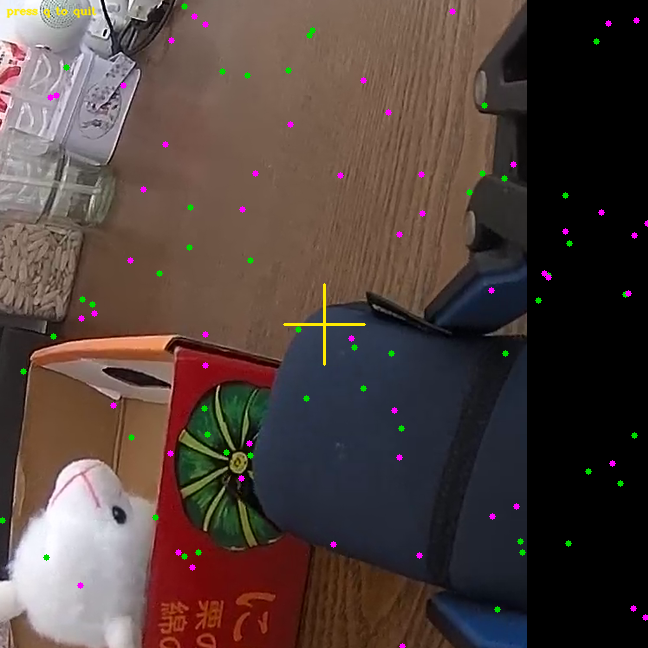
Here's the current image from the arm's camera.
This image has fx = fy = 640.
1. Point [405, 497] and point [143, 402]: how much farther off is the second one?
Roughly 27.8 cm.
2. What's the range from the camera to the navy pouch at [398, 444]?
The depth is 13.3 cm.
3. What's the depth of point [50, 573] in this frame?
Estimated at 18.2 cm.
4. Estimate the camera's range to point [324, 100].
Roughly 30.6 cm.
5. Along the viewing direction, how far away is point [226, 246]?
35.6 cm, roughly.
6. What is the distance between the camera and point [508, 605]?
11.1 cm from the camera.
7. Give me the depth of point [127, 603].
Looks like 18.7 cm.
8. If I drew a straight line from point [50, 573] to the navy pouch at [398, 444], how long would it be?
The distance is about 11.9 cm.
